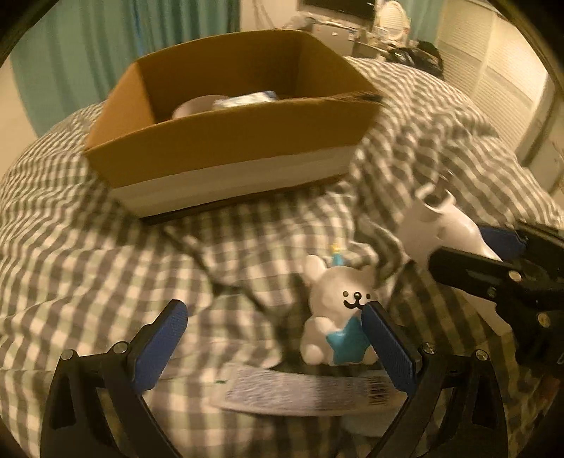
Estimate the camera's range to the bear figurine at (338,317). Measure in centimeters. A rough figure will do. 11 centimeters.
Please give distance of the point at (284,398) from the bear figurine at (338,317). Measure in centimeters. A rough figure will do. 6 centimeters.
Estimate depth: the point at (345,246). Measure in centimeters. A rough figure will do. 17 centimeters.
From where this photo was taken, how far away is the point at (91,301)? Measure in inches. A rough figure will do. 4 inches.
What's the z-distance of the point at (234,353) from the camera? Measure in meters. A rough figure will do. 0.12 meters.
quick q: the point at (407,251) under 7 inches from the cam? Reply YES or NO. YES.
